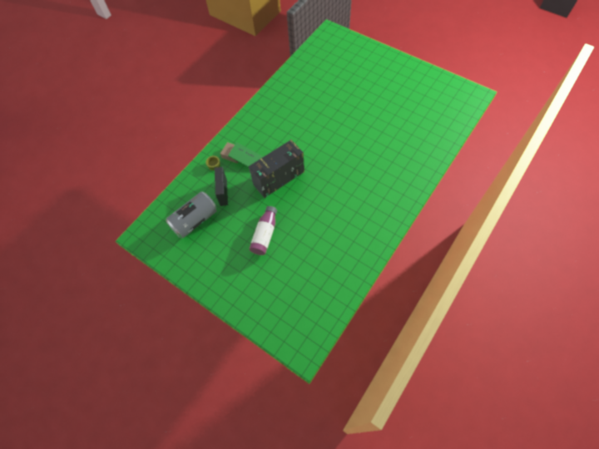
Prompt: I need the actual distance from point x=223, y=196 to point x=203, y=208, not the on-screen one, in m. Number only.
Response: 0.062

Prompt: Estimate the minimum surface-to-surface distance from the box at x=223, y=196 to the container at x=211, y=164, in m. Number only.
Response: 0.035

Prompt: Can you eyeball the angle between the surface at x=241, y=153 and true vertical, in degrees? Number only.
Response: 72

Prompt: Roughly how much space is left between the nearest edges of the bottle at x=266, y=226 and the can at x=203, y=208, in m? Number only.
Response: 0.117

